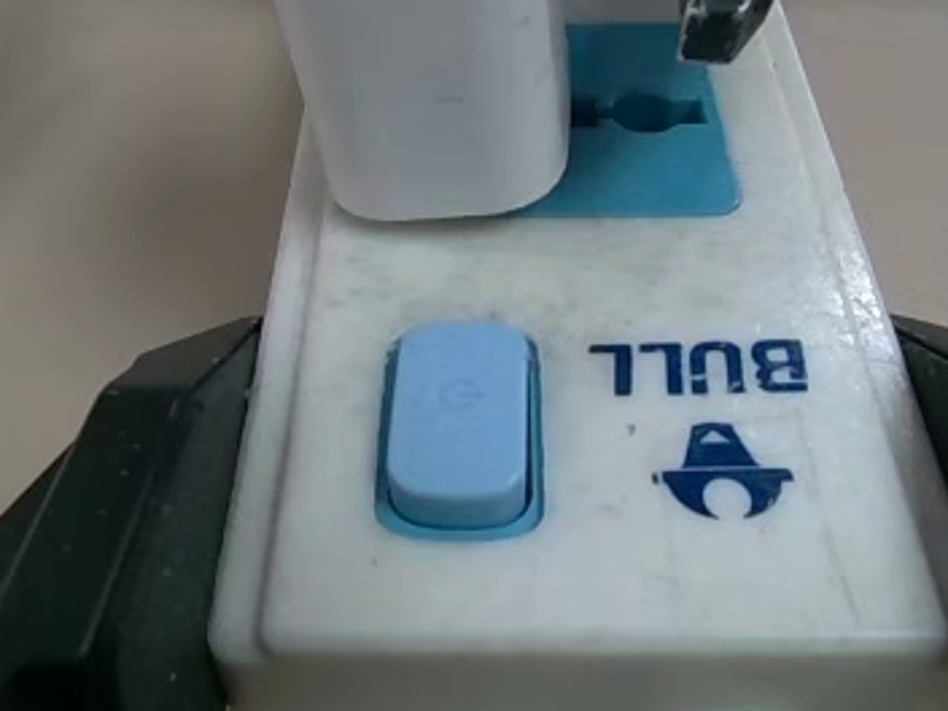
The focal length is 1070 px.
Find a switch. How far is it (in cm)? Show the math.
Pixel: (456, 426)
Endpoints: (381, 426), (537, 426)
Apparent size = 537 − 381 = 156 px
Actual size ≈ 1.3 cm
Depth = focal length × actual size ÷ apparent size = 1070 × 1.3 ÷ 156 = 8.9 cm
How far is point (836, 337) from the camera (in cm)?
9.5
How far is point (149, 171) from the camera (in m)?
0.15
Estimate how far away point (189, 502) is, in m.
0.08
